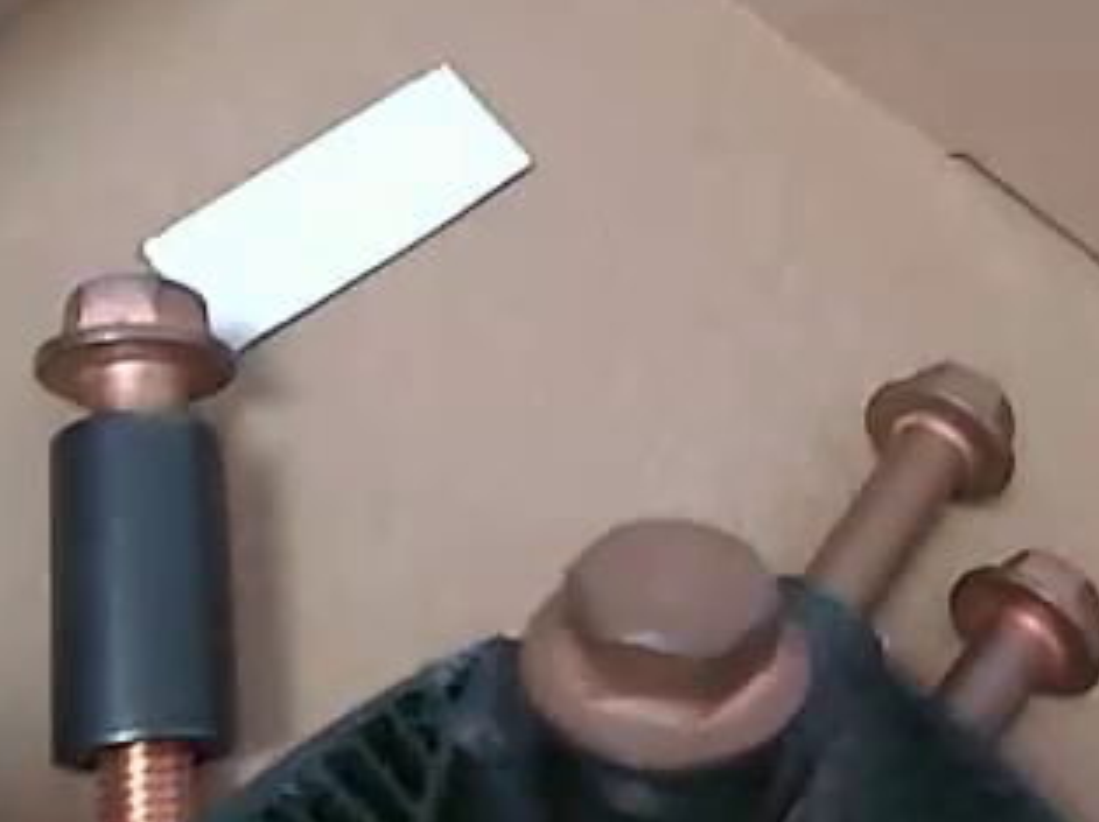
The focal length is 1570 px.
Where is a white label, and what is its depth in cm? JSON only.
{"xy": [341, 204], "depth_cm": 19.6}
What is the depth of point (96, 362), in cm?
16.1
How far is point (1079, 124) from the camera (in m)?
0.224
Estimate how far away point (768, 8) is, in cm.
23.3
